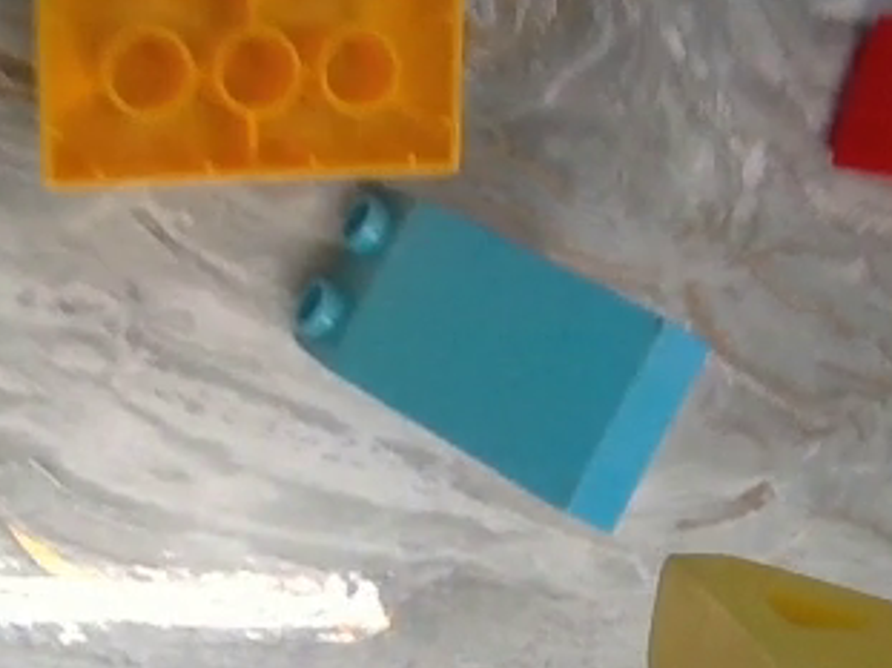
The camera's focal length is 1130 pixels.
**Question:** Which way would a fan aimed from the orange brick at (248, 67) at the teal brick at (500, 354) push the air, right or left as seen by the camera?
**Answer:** Right.

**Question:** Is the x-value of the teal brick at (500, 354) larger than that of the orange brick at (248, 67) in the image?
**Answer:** Yes.

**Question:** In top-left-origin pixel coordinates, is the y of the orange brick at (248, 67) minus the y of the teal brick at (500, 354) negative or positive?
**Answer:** Negative.

